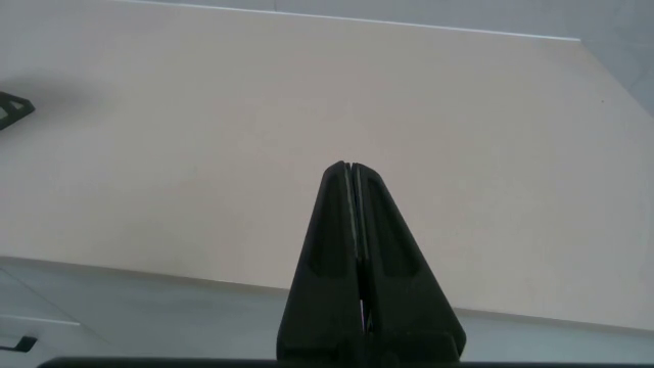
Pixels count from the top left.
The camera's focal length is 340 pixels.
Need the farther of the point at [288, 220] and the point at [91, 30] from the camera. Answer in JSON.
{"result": "point at [91, 30]"}
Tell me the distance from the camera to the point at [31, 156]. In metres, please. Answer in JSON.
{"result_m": 0.397}
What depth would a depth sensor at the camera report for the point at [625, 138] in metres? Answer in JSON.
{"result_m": 0.462}
